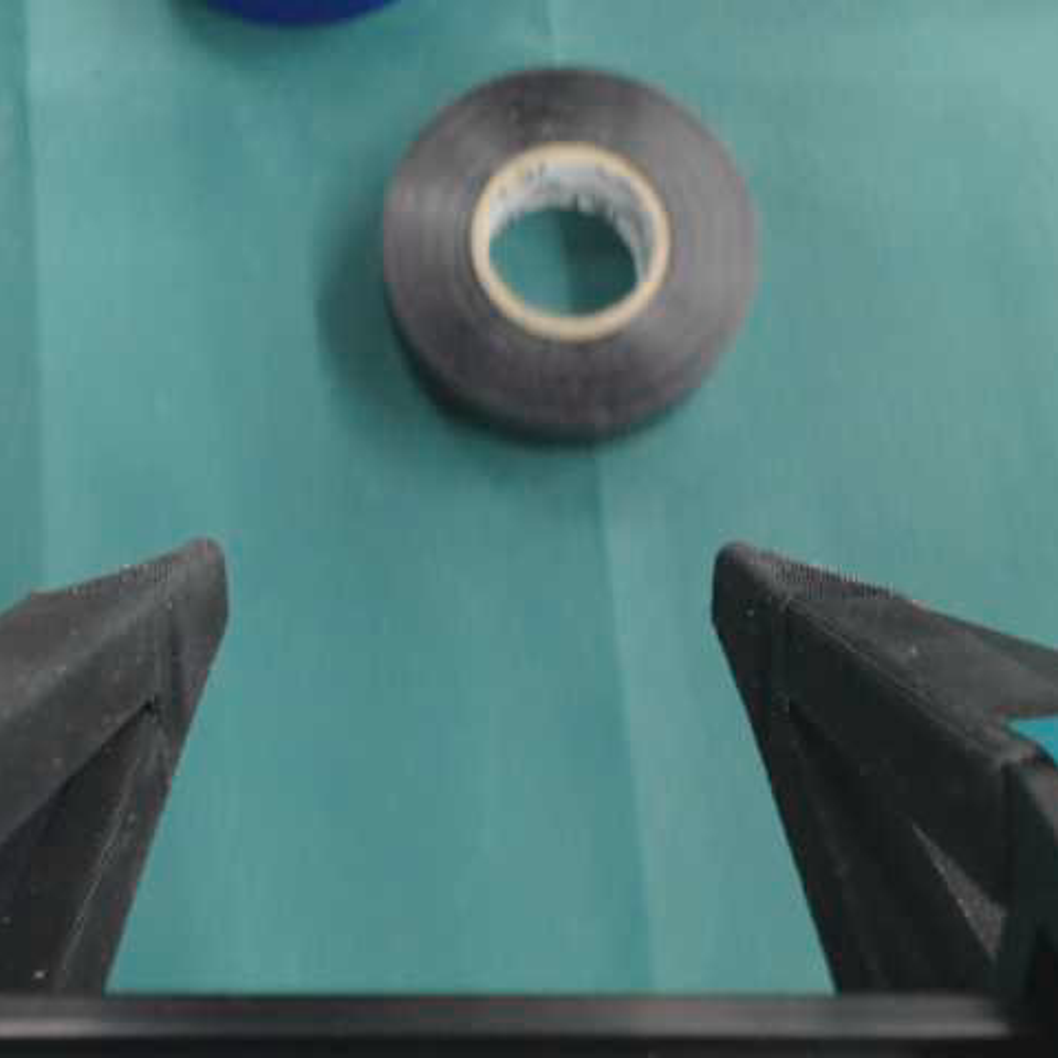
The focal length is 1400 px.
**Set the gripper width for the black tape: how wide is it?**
The width across the black tape works out to 6.9 centimeters.

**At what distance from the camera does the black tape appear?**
The estimated depth of the black tape from the camera is 25.6 centimeters.

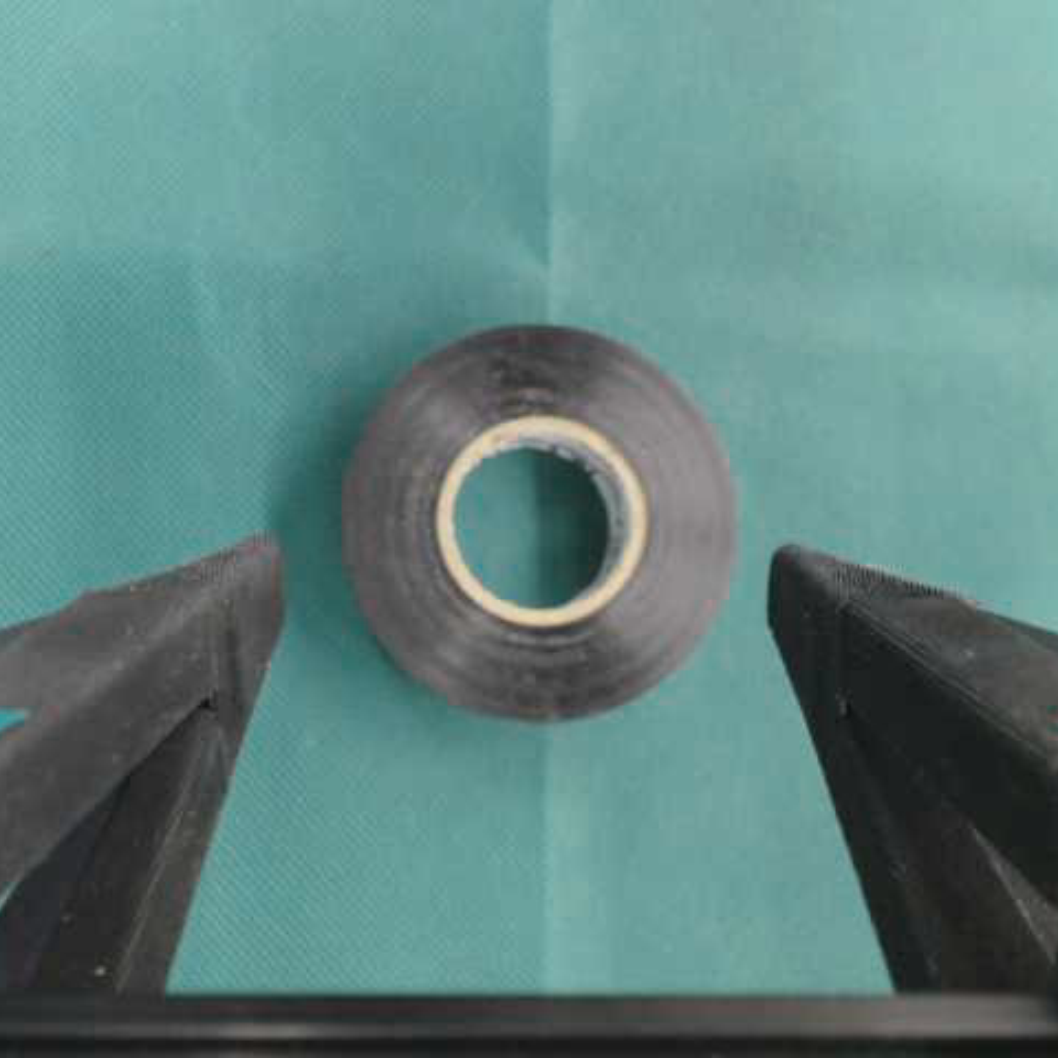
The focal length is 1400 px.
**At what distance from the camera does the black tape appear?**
The estimated depth of the black tape from the camera is 24.5 centimeters.

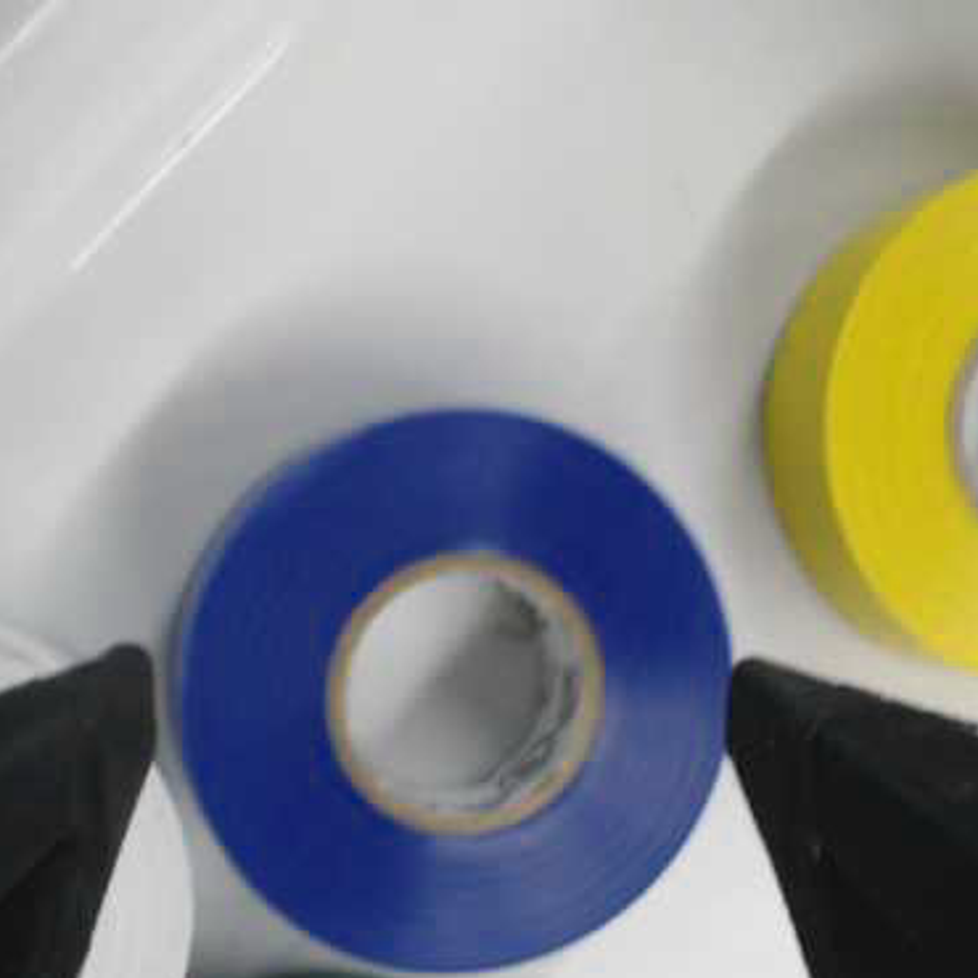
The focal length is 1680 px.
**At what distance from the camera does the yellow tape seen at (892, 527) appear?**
The estimated depth of the yellow tape seen at (892, 527) from the camera is 23.6 centimeters.

